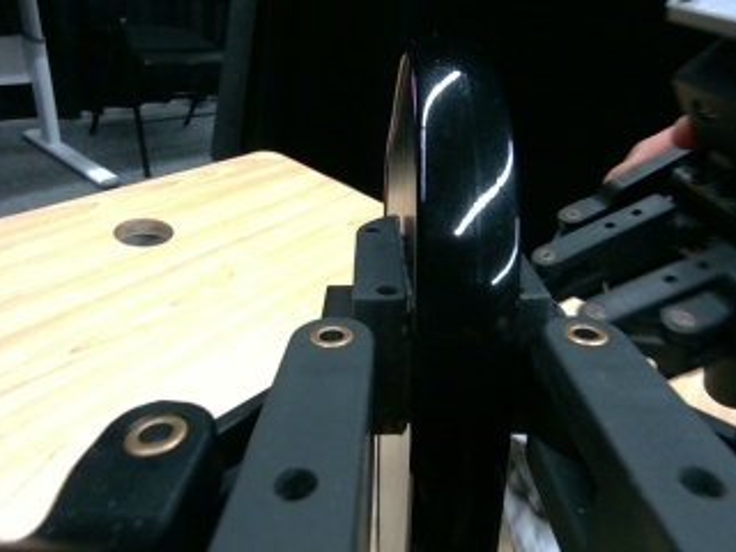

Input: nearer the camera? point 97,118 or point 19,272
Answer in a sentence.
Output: Point 19,272 is closest.
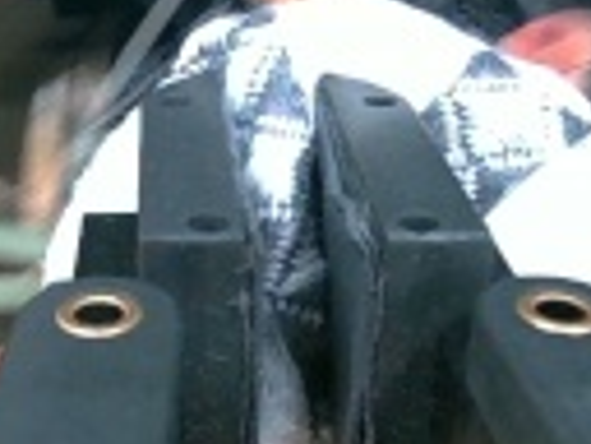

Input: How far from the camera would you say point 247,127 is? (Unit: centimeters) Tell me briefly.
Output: Somewhere near 10.7 centimetres.
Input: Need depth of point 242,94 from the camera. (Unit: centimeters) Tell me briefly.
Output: Around 11.1 centimetres.
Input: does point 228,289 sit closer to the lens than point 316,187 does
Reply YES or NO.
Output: YES.
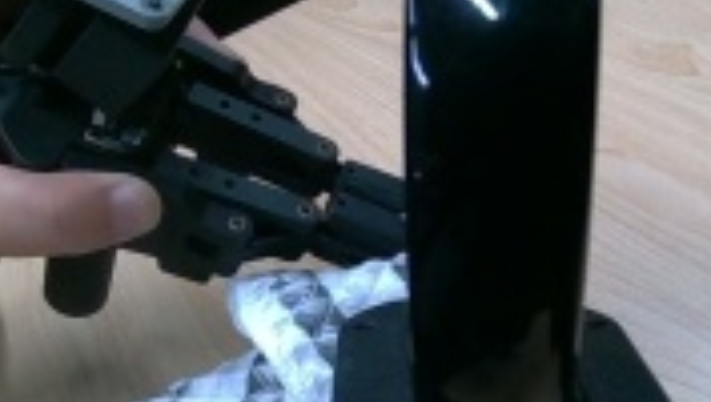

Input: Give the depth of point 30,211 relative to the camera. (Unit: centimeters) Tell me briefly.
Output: About 22.7 centimetres.
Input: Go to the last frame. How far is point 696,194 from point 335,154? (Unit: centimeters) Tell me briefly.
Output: About 14.6 centimetres, straight-line.
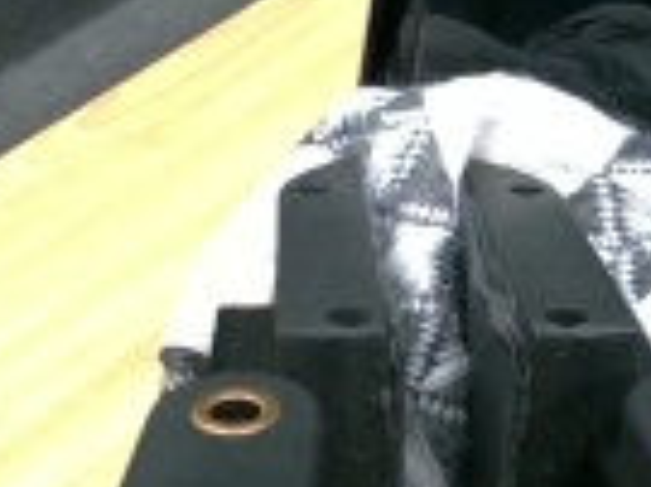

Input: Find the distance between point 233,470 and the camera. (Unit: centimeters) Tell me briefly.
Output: Somewhere near 6.7 centimetres.
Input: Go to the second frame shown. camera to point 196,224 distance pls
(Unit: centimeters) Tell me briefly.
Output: 8.3 centimetres from the camera.
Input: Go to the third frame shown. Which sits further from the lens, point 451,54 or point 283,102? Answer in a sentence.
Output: The farther one is point 283,102.
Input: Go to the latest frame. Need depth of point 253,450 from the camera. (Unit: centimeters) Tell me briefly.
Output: 6.9 centimetres or so.
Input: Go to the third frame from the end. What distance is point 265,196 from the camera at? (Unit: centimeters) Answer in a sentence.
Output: Point 265,196 sits about 10.2 centimetres away.
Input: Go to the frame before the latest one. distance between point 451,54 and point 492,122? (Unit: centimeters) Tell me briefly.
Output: Somewhere around 0.6 centimetres.
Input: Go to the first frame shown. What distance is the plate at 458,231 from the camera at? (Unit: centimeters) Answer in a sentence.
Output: It's roughly 7.3 centimetres from the lens.
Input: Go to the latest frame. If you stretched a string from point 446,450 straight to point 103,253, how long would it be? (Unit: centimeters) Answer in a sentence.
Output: That's roughly 32.8 centimetres.
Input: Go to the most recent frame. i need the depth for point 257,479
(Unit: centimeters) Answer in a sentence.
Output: It's roughly 6.6 centimetres from the lens.
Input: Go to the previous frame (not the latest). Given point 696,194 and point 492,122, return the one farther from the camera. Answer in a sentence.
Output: Point 696,194 lies farther out.
